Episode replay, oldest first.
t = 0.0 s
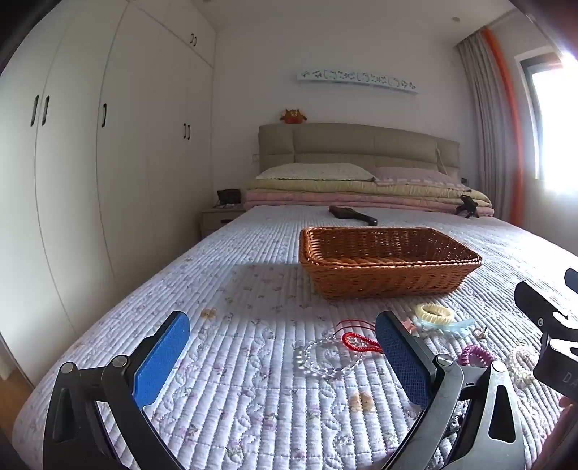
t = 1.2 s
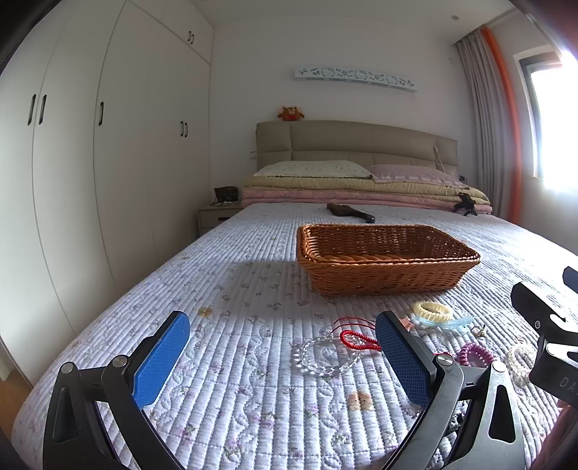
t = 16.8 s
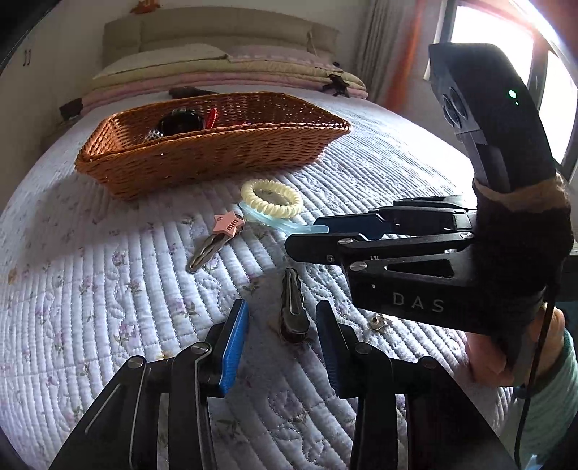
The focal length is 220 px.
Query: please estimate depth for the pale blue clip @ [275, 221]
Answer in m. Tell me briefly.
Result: 0.17 m, roughly.
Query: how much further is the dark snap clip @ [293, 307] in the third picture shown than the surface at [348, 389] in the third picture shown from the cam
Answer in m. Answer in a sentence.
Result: My estimate is 0.06 m.
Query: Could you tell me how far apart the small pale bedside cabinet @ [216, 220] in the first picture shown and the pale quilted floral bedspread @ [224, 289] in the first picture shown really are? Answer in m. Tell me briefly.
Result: approx 1.54 m
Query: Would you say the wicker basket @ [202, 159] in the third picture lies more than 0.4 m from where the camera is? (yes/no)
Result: No.
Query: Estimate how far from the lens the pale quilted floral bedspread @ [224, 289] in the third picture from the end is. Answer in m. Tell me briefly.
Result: Around 0.33 m.
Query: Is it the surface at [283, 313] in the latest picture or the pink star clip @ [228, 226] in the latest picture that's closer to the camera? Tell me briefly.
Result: Going with the surface at [283, 313] in the latest picture.
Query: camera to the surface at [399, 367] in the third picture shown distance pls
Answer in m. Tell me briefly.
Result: 0.06 m, roughly.
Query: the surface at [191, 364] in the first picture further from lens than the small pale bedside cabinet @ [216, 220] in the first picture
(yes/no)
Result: No.
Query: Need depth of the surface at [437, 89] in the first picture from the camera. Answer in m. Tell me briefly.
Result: 1.42 m or so.
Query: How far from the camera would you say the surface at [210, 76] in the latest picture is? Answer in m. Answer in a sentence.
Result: It's about 0.81 m away.
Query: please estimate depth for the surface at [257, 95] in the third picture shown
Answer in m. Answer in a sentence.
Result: It's 0.30 m away.
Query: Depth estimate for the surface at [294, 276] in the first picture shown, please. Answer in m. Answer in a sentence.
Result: It's roughly 0.37 m from the lens.
